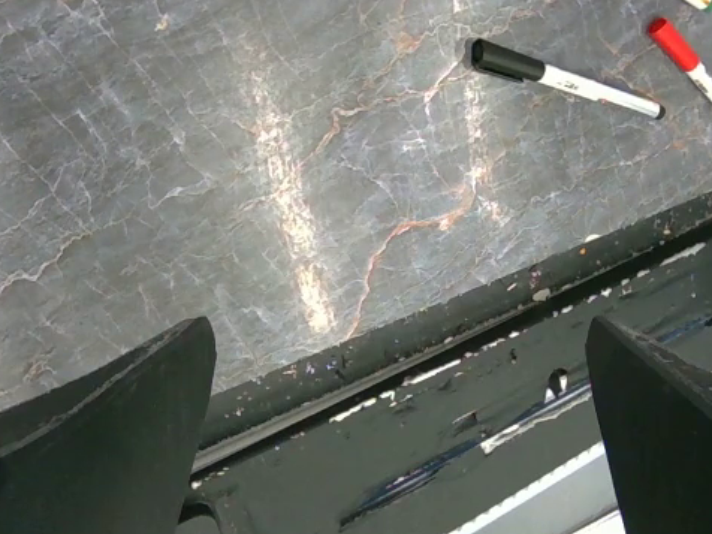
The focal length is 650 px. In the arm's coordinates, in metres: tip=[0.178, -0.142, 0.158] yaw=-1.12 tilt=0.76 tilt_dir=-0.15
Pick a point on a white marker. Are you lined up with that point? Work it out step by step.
White marker: at (497, 62)
Spot straight below the gripper: (232, 206)
Error right in the picture ~ 0.130 m
Error up in the picture ~ 0.060 m
Picture right, in the arm's axes = (cos(yaw), sin(yaw)) = (cos(-1.12), sin(-1.12)) = (0.436, -0.900)
Picture up, in the arm's axes = (-sin(yaw), cos(yaw)) = (0.900, 0.436)
Move = error right * picture right + error up * picture up = 0.130 * (0.436, -0.900) + 0.060 * (0.900, 0.436) = (0.111, -0.091) m
New position = tip + move = (0.178, -0.142) + (0.111, -0.091) = (0.289, -0.233) m
Distance to move = sqrt(0.111**2 + (-0.091)**2) = 0.144 m
Lined up (within 0.02 m)? 0.144 >= 0.02, so no
